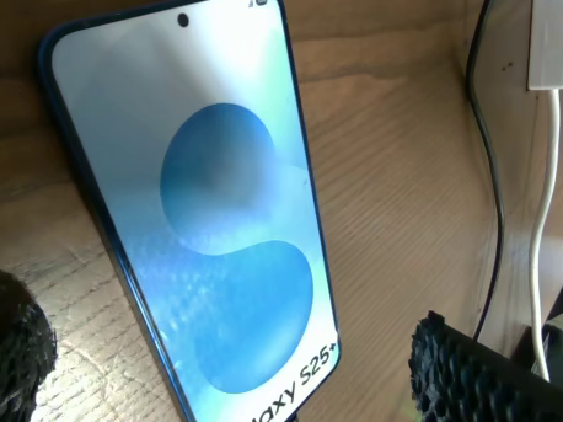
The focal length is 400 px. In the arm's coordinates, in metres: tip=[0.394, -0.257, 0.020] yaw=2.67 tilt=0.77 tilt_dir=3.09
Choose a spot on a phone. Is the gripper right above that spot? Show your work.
Phone: pixel (170, 84)
Where the gripper would land: (166, 307)
Error right in the image ≈ 0.002 m
Error up in the image ≈ 0.063 m
Image right, in the arm's axes = (cos(yaw), sin(yaw)) = (cos(2.67), sin(2.67)) = (-0.891, 0.454)
Image up, in the arm's axes = (-sin(yaw), cos(yaw)) = (-0.454, -0.891)
Move = error right × image right + error up × image up = 0.002 × (-0.891, 0.454) + 0.063 × (-0.454, -0.891) = (-0.030, -0.055) m
Target = tip + move = (0.394, -0.257) + (-0.030, -0.055) = (0.364, -0.312) m
Length of the move = √((-0.030)² + (-0.055)²) = 0.063 m
Lined up (within 0.02 m)? 0.063 ≥ 0.02, so no
